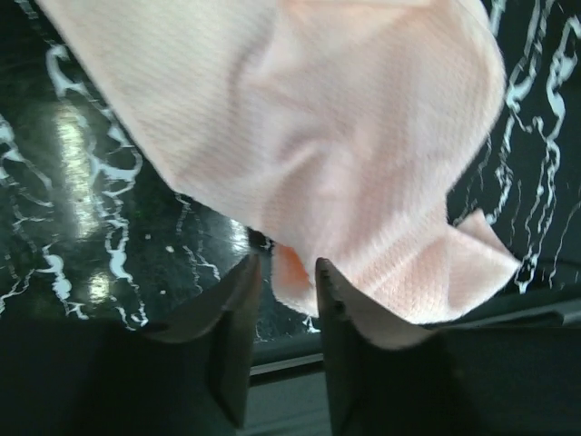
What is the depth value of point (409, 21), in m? From the viewpoint of this photo, point (409, 21) is 0.209 meters away.
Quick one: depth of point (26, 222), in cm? From the viewpoint of this photo, point (26, 222) is 19.1 centimeters away.
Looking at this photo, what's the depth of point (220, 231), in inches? Point (220, 231) has a depth from the camera of 9.0 inches.
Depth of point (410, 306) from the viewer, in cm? The estimated depth of point (410, 306) from the camera is 23.9 centimeters.
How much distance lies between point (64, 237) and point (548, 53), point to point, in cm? Point (548, 53) lies at a distance from point (64, 237) of about 35.6 centimeters.
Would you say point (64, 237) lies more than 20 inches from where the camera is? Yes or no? No
